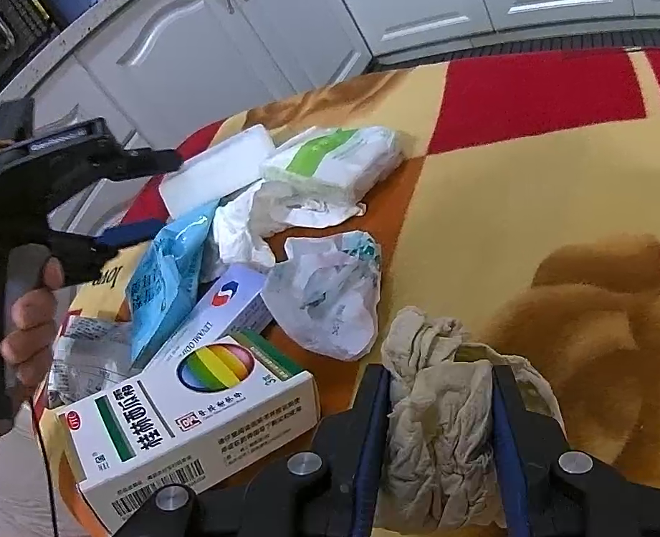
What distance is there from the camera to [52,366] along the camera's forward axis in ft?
0.947

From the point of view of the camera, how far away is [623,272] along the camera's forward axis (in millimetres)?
143

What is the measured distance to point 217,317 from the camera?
0.723 ft

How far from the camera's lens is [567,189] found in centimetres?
17.9

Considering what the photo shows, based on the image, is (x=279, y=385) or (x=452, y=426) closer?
(x=452, y=426)

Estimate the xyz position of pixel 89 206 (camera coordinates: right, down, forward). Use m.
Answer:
(-0.453, -0.111, 0.728)

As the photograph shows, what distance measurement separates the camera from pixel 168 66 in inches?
32.97

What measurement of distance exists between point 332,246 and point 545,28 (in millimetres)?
1334

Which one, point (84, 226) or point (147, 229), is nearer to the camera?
point (147, 229)

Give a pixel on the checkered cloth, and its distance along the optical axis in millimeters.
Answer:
[568,203], 174 millimeters

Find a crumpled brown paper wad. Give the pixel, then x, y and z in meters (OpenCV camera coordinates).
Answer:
(436, 433), at (0.025, 0.041, 0.101)

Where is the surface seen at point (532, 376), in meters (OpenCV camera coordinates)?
(0.055, 0.031, 0.111)

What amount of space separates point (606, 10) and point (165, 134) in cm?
123.8

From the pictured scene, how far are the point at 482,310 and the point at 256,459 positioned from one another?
0.110 m

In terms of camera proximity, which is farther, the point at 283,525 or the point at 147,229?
the point at 147,229

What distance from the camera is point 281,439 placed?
0.171 meters

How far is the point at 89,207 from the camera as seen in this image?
0.728 m

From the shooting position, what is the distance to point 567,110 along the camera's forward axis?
0.207m

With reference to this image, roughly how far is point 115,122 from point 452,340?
842mm
